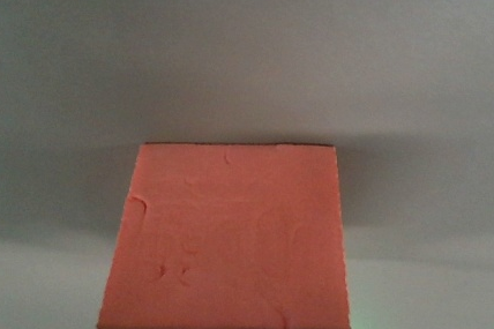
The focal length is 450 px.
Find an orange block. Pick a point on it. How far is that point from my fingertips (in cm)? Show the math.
Where the fingertips would meet: pixel (236, 311), depth ≈ 16.4 cm
Orange block: pixel (225, 296), depth ≈ 10.8 cm
Forward = object depth - fingertip depth = 10.8 - 16.4 = -5.6 cm
Right of the fingertips ≈ 0.1 cm
Down from the fingertips ≈ -2.4 cm
Distance = √(forward² + right² + down²) = √((-5.6)² + 0.1² + (-2.4)²) = 6.1 cm
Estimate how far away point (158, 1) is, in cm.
10.5
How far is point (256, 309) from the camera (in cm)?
10.6
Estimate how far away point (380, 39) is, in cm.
11.0
